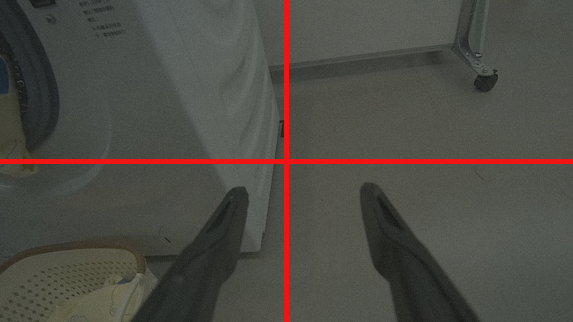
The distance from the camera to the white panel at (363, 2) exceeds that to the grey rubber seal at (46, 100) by 0.481m.
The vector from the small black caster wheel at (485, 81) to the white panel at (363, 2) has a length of 0.417m.
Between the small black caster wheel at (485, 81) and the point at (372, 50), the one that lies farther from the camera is the point at (372, 50).
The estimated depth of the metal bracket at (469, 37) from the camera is 0.866m.
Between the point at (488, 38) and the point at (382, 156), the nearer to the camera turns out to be the point at (382, 156).
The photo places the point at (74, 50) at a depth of 0.286m.
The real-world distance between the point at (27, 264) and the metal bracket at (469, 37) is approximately 1.223m.
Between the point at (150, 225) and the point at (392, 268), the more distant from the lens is the point at (150, 225).
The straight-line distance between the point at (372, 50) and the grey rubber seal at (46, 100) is 0.852m.
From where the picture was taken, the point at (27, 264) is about 0.488m away.
